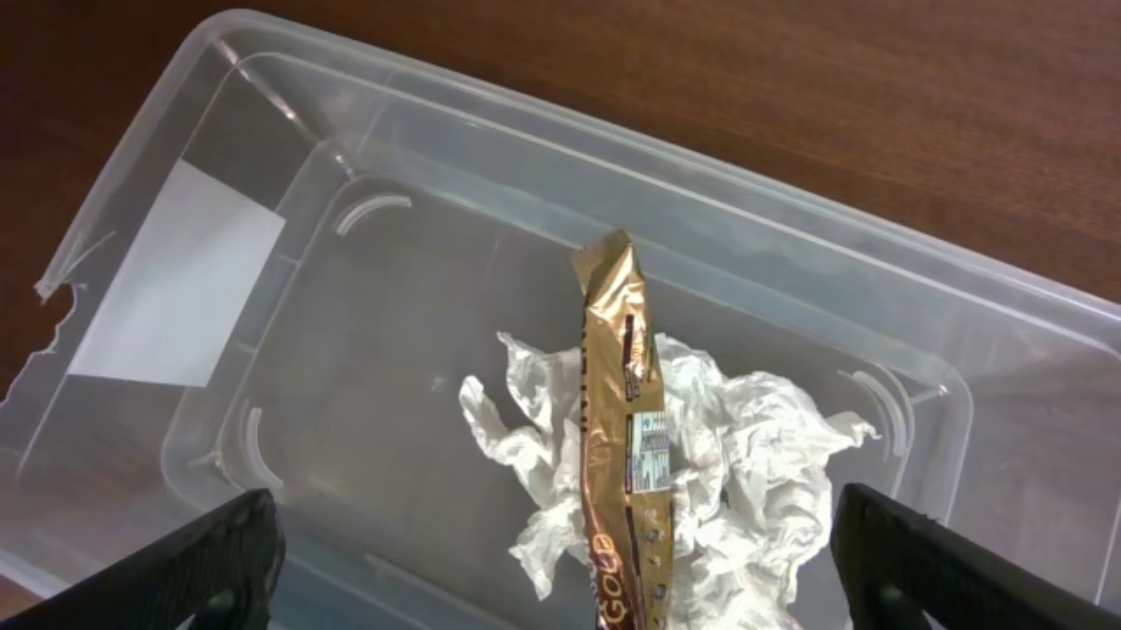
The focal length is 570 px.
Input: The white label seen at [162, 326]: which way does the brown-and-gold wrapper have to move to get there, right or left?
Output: left
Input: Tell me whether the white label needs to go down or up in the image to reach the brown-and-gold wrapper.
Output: down
